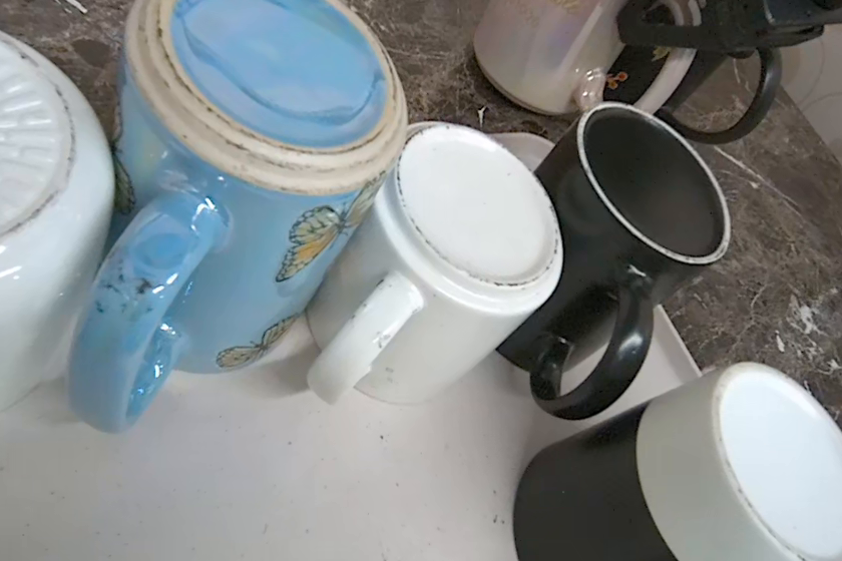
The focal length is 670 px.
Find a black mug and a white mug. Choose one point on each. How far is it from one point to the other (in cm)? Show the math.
Black mug: pixel (635, 192), depth ≈ 27.6 cm
White mug: pixel (447, 267), depth ≈ 22.8 cm
Difference across the image ≈ 8.6 cm
Depth difference = 27.6 − 22.8 = 4.8 cm
Total distance = √(difference across the image² + depth difference²) = √(8.6² + 4.8²) = 9.8 cm
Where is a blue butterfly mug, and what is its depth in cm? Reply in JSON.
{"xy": [261, 96], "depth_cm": 18.3}
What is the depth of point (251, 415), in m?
0.257
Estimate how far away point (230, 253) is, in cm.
19.4
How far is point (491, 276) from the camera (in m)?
0.234
